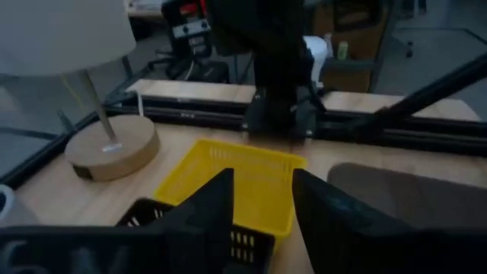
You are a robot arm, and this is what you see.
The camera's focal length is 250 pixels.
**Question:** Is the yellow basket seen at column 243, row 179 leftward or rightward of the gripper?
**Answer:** left

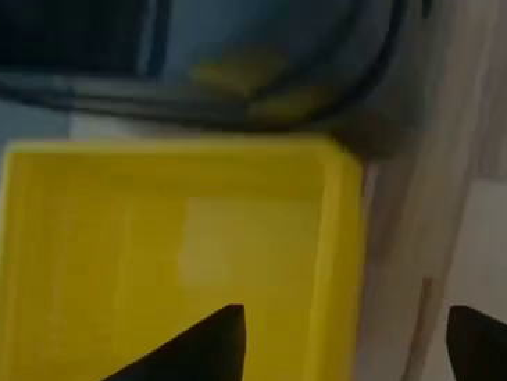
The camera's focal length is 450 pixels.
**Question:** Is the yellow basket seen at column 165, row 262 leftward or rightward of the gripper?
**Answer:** left

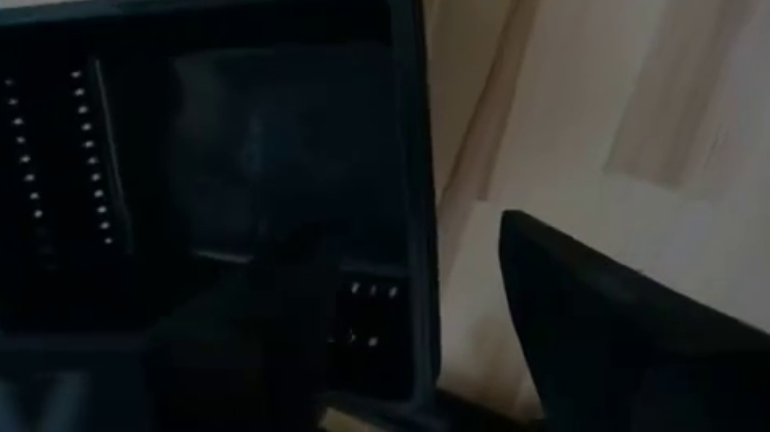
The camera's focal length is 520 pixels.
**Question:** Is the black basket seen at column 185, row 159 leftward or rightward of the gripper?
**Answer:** left

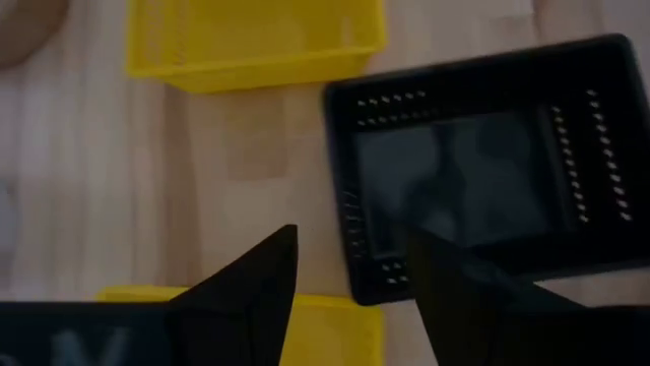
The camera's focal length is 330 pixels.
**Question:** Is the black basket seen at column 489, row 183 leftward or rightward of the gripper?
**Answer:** right

